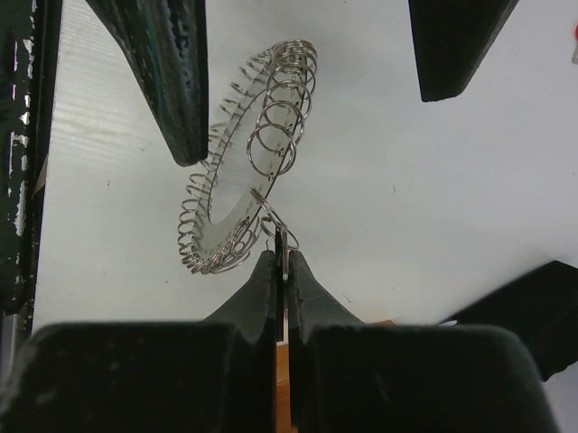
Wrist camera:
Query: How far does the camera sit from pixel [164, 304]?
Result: about 34 centimeters
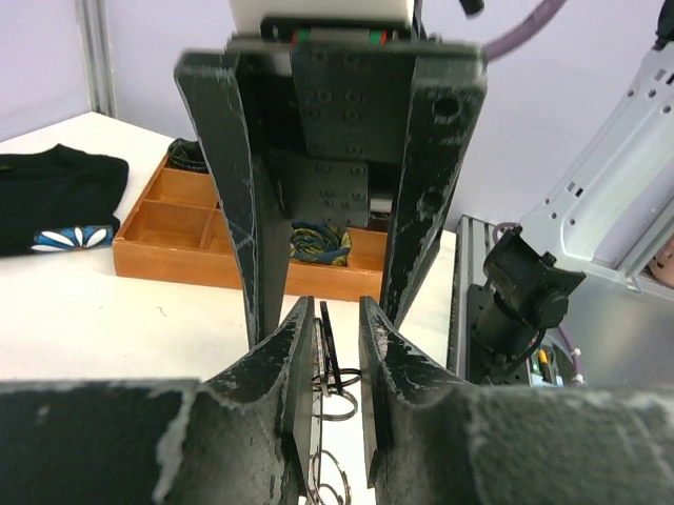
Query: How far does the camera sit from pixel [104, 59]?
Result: about 74 centimeters
